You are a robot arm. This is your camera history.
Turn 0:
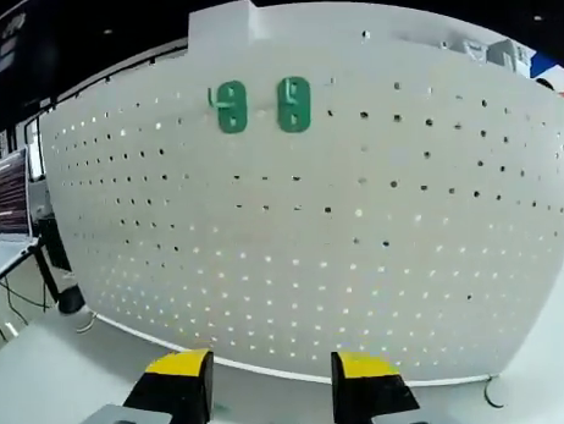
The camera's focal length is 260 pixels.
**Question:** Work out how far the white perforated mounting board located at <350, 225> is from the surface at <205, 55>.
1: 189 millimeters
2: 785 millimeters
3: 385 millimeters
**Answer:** 1

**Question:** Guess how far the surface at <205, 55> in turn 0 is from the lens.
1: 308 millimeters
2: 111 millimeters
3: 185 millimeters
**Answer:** 3

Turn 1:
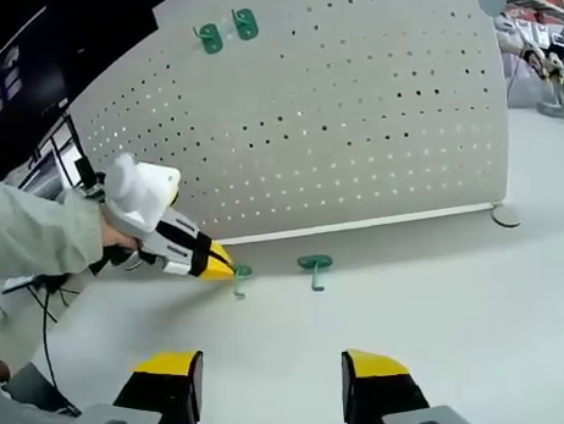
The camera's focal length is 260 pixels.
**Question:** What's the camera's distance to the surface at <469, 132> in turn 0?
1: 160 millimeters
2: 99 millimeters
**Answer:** 1

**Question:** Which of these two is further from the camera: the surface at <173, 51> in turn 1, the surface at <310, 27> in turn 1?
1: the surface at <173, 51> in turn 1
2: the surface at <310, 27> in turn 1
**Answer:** 1

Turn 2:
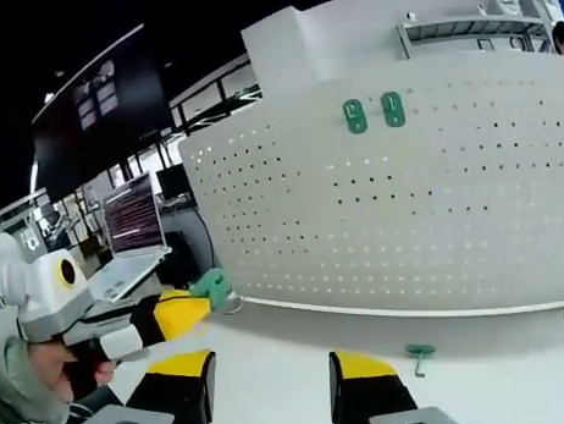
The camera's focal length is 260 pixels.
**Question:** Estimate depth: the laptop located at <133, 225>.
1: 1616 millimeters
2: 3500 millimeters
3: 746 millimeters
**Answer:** 3

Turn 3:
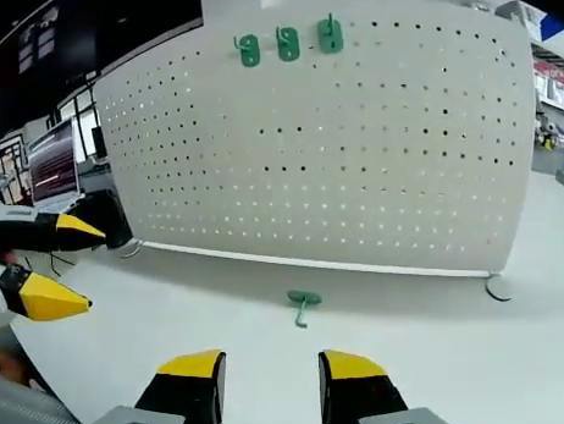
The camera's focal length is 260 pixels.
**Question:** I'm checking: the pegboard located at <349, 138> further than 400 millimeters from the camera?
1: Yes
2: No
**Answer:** 2

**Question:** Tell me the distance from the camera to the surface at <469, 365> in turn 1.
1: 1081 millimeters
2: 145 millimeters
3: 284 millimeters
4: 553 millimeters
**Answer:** 2

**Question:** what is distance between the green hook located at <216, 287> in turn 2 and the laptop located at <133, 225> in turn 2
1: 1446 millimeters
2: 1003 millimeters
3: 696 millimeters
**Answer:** 3

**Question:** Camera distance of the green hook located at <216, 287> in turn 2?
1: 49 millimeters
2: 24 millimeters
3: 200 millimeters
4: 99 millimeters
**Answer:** 3

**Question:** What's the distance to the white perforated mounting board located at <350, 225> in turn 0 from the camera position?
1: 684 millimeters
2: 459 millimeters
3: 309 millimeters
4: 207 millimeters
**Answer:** 4

